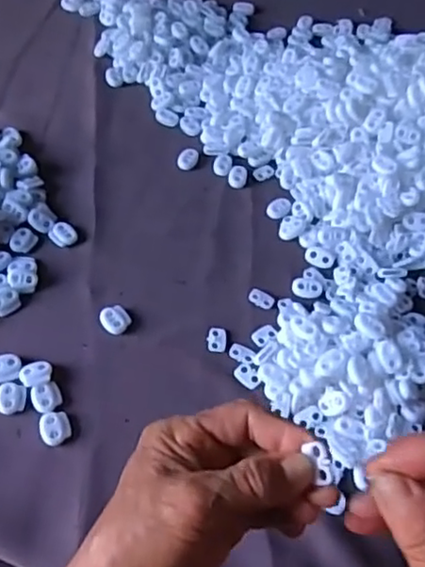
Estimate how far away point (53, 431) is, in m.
0.42
